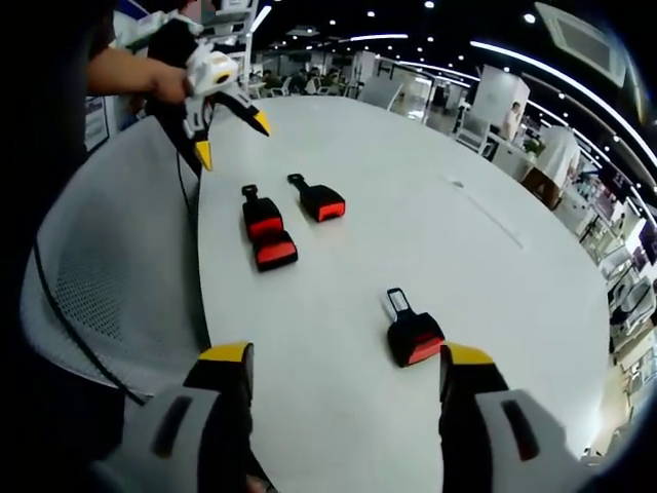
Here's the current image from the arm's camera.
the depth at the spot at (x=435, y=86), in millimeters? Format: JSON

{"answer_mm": 3722}

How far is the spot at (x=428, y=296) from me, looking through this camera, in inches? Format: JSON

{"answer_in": 9.9}

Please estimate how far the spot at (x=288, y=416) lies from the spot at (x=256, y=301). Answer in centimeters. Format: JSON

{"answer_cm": 12.6}

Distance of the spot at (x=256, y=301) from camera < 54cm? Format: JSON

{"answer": true}

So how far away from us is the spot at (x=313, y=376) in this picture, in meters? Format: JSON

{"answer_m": 0.174}

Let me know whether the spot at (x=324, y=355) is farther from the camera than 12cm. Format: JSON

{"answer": true}

